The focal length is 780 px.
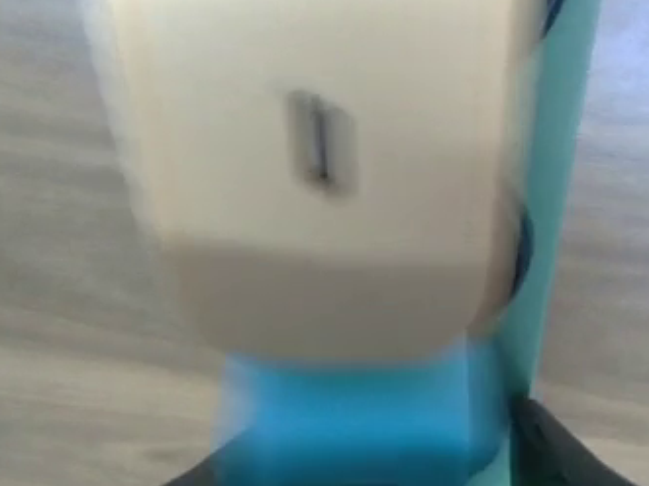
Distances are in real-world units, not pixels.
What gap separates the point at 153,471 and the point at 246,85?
0.581 ft

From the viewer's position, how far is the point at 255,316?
7.7 centimetres

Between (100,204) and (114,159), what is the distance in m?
0.012

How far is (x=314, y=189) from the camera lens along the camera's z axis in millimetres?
68

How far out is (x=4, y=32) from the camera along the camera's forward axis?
0.145 metres

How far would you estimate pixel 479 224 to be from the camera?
69 millimetres

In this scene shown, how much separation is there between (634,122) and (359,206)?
89mm

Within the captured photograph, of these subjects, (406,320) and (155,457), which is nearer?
(406,320)

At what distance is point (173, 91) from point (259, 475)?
0.044 metres

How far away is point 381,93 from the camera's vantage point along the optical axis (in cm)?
6.2

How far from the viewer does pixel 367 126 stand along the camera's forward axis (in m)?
0.064

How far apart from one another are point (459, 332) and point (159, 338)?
0.122 metres

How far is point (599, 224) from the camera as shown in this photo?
15.1 centimetres

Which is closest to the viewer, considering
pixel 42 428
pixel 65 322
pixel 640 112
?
pixel 640 112

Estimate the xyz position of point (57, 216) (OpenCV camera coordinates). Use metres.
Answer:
(-0.054, -0.005, 0.168)

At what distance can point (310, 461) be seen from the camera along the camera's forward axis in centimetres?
8.3

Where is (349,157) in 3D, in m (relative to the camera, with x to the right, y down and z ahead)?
(0.002, -0.007, 0.066)

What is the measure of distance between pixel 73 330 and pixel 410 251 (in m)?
0.135

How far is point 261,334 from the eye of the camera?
3.07 inches

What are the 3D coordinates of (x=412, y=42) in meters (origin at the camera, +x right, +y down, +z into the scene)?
(0.007, -0.015, 0.060)

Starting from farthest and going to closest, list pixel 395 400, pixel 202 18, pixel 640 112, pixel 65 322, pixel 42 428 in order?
pixel 42 428
pixel 65 322
pixel 640 112
pixel 395 400
pixel 202 18

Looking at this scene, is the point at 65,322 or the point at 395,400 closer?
the point at 395,400
